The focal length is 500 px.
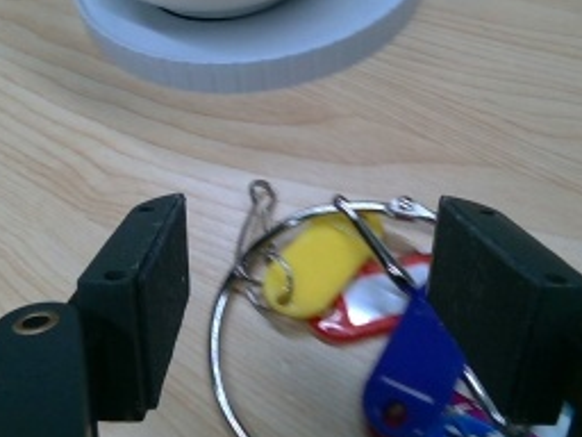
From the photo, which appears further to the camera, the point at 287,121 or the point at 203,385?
the point at 287,121

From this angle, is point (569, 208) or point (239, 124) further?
point (239, 124)

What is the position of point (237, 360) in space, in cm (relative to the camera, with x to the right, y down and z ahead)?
(-1.5, 4.1, 14.2)

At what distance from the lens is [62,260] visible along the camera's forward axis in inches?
6.38

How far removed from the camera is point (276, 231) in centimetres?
16.0

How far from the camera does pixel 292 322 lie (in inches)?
5.79

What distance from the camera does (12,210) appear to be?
17.4 cm

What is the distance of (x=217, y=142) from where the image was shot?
0.612ft

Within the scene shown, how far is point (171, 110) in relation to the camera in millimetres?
197

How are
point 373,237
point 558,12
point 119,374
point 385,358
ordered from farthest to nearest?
point 558,12
point 373,237
point 385,358
point 119,374

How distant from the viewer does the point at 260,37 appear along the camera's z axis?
19.8cm

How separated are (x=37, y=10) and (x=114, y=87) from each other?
8.0 cm

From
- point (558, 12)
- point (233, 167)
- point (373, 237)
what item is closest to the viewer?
point (373, 237)

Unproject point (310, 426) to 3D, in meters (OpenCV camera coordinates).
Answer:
(0.005, 0.055, 0.131)

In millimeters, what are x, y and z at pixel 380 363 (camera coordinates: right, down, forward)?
(24, 38, 132)

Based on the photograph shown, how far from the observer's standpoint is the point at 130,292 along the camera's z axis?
0.222 ft

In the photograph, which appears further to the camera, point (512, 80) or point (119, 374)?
point (512, 80)

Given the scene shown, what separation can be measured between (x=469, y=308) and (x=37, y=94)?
0.646 feet

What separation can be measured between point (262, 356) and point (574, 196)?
11.4 cm

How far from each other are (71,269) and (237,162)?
0.07 meters

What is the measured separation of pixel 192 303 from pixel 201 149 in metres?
0.06

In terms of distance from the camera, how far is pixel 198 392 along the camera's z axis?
0.14 meters

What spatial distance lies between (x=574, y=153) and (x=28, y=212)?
7.64 inches
